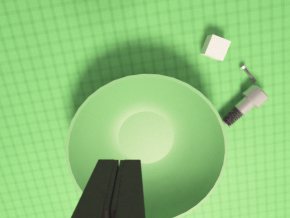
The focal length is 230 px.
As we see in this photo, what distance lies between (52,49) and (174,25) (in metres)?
0.140

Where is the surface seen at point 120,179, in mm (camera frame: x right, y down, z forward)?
(-10, 28, 94)

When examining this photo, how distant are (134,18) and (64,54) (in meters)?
0.089

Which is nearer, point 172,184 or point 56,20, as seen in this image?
point 56,20

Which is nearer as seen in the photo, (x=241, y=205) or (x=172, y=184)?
(x=172, y=184)

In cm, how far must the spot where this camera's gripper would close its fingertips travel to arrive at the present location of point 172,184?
18.3

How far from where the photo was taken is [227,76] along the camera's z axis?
0.888 feet

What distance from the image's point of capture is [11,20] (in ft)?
0.826

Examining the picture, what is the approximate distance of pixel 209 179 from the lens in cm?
25.5

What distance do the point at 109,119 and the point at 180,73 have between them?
0.327 ft

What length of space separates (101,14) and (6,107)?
157 millimetres

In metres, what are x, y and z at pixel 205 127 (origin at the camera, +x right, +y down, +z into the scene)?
(0.067, 0.020, 0.255)

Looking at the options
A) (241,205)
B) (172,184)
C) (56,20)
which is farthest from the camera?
(241,205)

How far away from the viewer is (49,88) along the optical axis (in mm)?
271

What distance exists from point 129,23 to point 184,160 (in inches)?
6.79

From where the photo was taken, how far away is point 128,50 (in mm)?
262

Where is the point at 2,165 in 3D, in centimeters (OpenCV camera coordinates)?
(-18.1, 7.2, 29.3)

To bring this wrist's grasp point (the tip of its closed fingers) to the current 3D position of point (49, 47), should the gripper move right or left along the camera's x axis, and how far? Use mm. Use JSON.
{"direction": "left", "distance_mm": 95}

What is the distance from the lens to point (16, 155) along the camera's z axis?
290 millimetres

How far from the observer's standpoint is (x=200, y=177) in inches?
10.40

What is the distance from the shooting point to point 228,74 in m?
0.270

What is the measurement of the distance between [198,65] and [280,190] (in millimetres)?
203

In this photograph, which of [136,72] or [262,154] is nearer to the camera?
[136,72]

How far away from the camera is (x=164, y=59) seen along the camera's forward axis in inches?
10.42

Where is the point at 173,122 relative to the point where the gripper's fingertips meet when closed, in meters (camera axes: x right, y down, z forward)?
(0.046, -0.019, 0.165)

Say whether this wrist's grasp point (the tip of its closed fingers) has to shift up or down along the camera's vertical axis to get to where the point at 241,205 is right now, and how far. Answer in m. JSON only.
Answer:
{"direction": "down", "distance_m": 0.096}

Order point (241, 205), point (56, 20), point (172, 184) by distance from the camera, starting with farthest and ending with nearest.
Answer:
point (241, 205) > point (172, 184) > point (56, 20)
